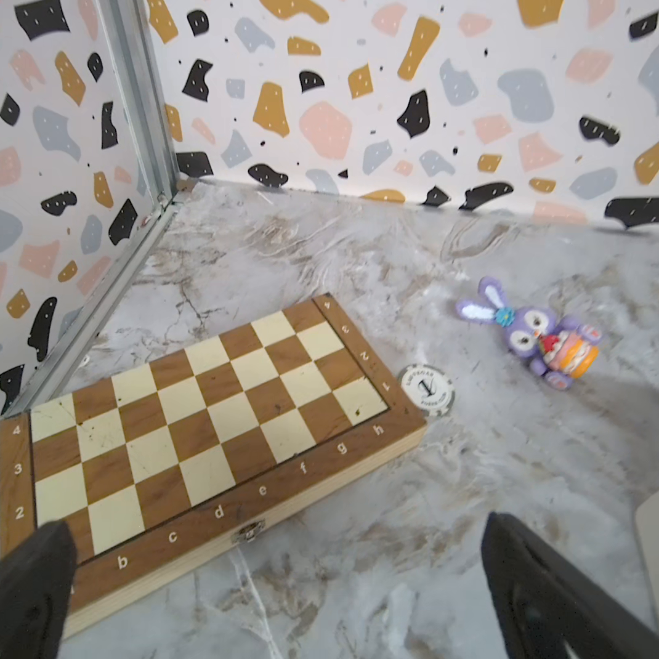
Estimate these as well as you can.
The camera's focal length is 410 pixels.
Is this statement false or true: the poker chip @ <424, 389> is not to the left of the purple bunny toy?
false
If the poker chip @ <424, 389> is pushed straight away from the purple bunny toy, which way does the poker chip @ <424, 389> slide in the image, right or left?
left
